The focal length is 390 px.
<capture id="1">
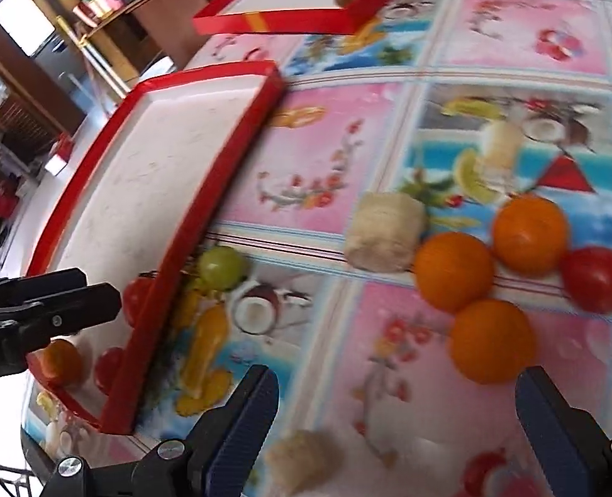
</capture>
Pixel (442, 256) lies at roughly 0.151 m from the camera.
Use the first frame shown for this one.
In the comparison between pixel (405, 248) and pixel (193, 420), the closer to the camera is pixel (405, 248).
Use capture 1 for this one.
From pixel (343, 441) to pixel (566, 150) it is 0.194 m.
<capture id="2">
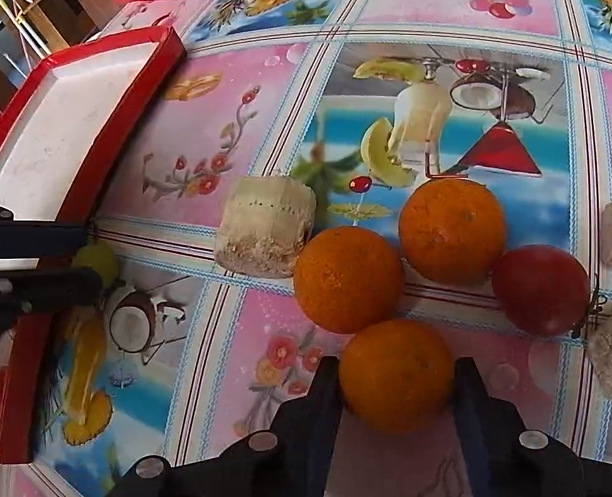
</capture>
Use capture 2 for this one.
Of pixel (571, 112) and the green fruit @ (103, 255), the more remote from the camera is the green fruit @ (103, 255).
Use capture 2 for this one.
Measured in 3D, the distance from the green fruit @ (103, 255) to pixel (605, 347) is 0.214 m.
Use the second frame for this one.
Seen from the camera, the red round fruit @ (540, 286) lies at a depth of 0.098 m.
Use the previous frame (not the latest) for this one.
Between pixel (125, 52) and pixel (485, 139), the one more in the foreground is pixel (485, 139).
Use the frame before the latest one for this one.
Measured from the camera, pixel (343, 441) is 0.161 m away.
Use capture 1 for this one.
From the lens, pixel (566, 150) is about 0.175 m away.
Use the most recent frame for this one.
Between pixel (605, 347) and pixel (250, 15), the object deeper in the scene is pixel (250, 15).
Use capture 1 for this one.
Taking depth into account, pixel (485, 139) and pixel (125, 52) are 2.179 m apart.
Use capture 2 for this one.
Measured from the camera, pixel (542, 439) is 0.065 m away.
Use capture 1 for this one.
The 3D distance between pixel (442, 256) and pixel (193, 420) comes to 0.164 m.
